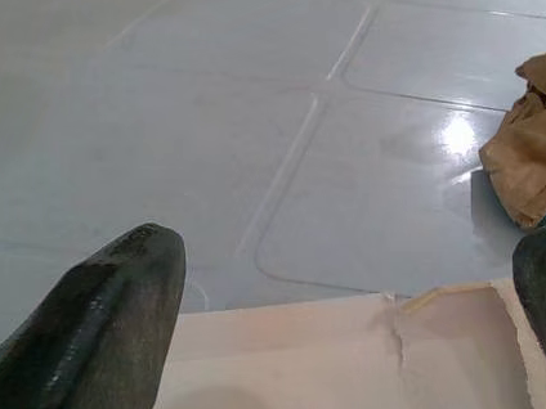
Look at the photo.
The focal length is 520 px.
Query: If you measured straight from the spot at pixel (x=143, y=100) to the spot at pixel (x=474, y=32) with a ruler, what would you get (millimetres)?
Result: About 168 millimetres.
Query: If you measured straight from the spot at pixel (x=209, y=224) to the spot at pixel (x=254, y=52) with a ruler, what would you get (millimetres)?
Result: About 109 millimetres.
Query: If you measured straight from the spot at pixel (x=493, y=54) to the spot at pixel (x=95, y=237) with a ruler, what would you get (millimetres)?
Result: About 198 millimetres.
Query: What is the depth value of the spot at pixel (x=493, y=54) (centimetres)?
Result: About 24.4 centimetres.
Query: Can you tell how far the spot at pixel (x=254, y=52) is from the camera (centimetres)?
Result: About 24.0 centimetres.
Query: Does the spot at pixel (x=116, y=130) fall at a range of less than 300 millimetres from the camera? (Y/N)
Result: Y.
